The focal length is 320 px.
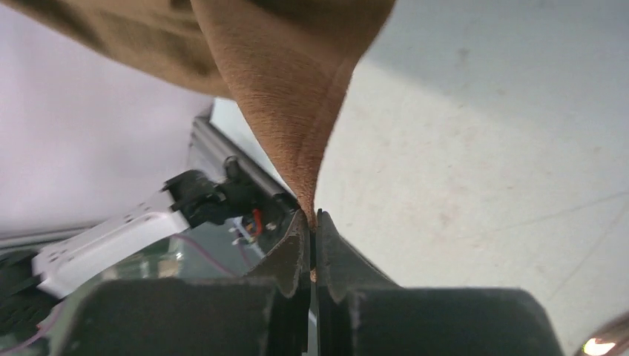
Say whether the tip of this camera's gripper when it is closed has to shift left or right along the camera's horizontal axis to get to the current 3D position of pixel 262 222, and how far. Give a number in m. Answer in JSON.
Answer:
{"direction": "left", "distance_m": 0.097}

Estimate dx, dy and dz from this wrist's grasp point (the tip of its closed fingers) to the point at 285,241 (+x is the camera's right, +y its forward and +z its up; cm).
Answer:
(-0.8, -4.6, -0.4)

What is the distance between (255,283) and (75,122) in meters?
0.79

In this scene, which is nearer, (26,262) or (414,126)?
(414,126)

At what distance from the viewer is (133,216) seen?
18.77 inches

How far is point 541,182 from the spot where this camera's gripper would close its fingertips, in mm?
238

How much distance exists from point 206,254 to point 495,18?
2.401ft

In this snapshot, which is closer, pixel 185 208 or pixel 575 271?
pixel 575 271

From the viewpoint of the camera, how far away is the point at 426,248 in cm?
36.2

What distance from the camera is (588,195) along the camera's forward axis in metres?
0.26

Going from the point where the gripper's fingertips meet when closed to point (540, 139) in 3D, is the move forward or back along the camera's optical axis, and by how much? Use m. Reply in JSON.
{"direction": "forward", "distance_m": 0.128}

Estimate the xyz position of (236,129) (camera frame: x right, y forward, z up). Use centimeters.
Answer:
(-16.4, 64.9, 9.9)

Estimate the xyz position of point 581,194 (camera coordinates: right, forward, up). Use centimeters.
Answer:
(21.7, 25.9, -1.3)

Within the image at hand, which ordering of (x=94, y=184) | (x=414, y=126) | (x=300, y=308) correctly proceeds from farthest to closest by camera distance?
(x=94, y=184) → (x=414, y=126) → (x=300, y=308)

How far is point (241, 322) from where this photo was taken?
3.0 centimetres

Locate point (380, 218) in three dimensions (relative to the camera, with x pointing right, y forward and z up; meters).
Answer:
(0.080, 0.405, -0.051)

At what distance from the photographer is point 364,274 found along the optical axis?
78mm

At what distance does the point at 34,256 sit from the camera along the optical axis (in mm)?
442

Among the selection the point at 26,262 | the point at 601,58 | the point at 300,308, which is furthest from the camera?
the point at 26,262

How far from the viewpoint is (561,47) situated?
0.26 meters

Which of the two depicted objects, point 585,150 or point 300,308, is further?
point 585,150

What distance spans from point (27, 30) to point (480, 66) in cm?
70.0

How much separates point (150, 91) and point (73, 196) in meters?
0.29

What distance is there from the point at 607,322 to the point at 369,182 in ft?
0.84

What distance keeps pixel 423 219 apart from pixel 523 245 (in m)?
0.10

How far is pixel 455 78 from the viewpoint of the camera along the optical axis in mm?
327

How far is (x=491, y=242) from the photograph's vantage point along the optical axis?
311mm
